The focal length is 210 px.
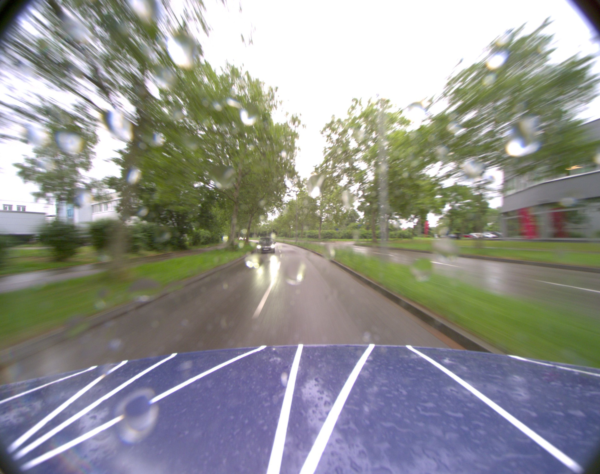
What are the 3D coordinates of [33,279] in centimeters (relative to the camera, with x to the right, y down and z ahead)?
(-1098, 164, 865)

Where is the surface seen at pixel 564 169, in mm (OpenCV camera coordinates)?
(14607, -3865, 11672)

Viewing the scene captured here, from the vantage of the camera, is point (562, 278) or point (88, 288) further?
point (562, 278)

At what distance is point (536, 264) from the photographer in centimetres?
917

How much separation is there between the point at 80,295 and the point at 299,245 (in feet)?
87.1

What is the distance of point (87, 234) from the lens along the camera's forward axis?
13.8 m

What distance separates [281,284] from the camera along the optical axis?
7525 mm

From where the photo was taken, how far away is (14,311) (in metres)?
4.78

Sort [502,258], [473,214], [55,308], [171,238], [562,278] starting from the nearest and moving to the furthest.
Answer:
[55,308]
[562,278]
[502,258]
[171,238]
[473,214]

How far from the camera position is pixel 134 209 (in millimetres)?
23985

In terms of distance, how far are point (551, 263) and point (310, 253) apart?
15.6 m

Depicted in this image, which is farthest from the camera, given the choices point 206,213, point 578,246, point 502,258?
point 206,213

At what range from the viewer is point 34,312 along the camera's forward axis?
15.2ft

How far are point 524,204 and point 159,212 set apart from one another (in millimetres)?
35504

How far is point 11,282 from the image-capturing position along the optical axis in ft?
26.1

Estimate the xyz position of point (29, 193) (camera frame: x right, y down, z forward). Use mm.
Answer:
(-26766, -4521, 20724)

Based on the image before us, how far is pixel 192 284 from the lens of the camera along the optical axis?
26.0 feet

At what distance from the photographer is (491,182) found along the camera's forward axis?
51.5 feet

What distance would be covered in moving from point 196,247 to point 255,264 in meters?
20.0

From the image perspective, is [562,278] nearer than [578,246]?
Yes

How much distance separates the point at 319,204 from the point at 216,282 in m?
49.9

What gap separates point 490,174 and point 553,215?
10243 mm

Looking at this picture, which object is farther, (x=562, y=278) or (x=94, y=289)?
(x=562, y=278)
